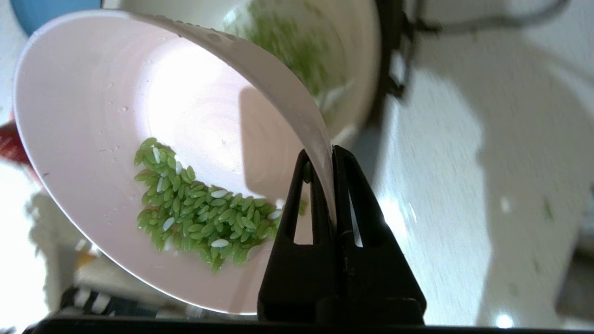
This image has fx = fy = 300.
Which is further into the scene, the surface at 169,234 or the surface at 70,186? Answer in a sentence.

For the surface at 169,234 versus the surface at 70,186, the deeper object is the surface at 169,234.

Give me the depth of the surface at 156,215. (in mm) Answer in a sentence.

In this image, the depth of the surface at 156,215 is roughly 196mm.

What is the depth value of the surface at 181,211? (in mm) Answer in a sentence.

By my estimate, the surface at 181,211 is 192mm from the camera.

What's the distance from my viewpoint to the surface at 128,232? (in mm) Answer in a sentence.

The image puts the surface at 128,232 at a depth of 189mm.

